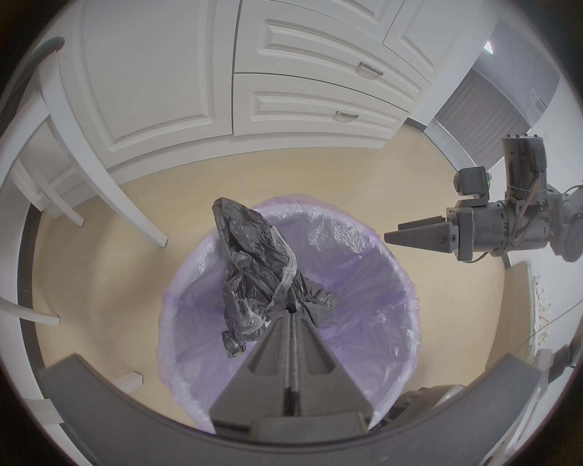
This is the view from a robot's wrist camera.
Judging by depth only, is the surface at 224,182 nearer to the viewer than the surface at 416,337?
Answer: no
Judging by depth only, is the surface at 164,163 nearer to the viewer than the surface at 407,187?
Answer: yes
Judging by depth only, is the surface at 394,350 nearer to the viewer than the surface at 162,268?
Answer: yes
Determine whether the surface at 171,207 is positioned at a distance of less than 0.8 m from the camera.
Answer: yes
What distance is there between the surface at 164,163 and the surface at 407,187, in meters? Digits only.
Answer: 1.01
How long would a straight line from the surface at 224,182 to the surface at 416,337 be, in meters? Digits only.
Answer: 0.52
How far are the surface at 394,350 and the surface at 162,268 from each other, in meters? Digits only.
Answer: 0.44
